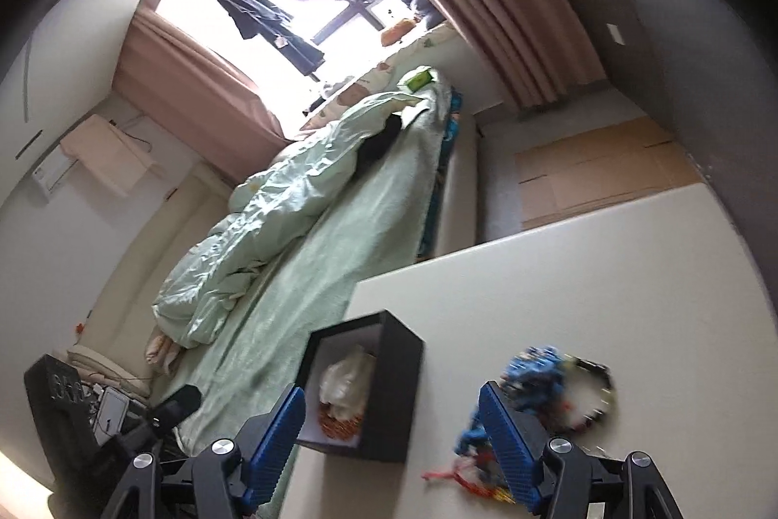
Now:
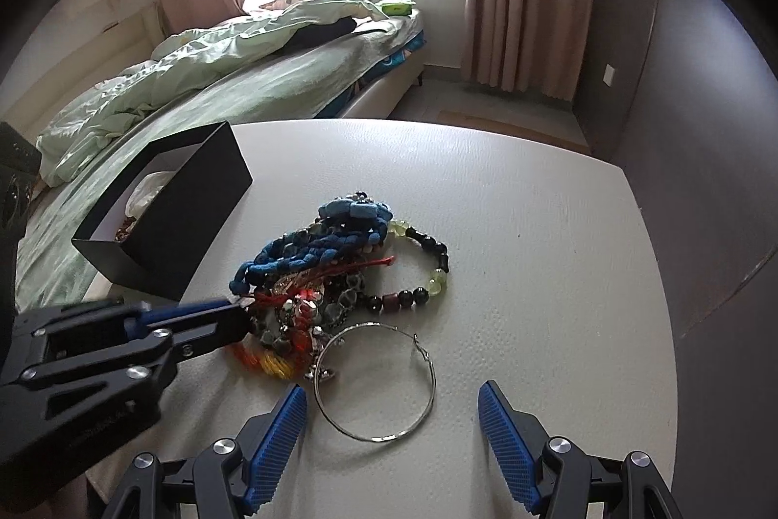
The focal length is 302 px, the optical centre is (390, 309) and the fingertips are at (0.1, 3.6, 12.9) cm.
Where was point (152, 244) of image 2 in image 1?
[375, 439]
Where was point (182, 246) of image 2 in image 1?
[396, 425]
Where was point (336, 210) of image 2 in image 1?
[524, 378]
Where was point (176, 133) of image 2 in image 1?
[339, 322]
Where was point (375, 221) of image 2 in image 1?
[555, 377]
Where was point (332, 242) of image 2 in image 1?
[528, 403]
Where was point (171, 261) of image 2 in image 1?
[391, 443]
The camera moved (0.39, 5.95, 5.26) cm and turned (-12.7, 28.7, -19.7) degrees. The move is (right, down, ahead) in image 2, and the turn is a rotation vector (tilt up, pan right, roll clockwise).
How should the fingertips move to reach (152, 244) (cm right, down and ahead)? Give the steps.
In image 1: (375, 439)
Lens distortion: too large to triangulate
Estimated depth ≈ 12.8 cm
Right of the camera ≈ -13.5 cm
Down from the camera ≈ -3.7 cm
From the fingertips = (right, down, depth) − fingertips = (-13.5, -3.7, 12.8) − (0.1, 3.6, 12.9) = (-13.6, -7.3, -0.1) cm
Between the fingers? no
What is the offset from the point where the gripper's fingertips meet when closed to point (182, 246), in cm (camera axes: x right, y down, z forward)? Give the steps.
In image 1: (396, 425)
Lens distortion: too large to triangulate
Estimated depth ≈ 15.3 cm
Right of the camera ≈ -13.0 cm
Down from the camera ≈ -3.9 cm
From the fingertips = (right, down, depth) − fingertips = (-13.0, -3.9, 15.3) − (0.1, 3.6, 12.9) = (-13.1, -7.5, 2.4) cm
Between the fingers? no
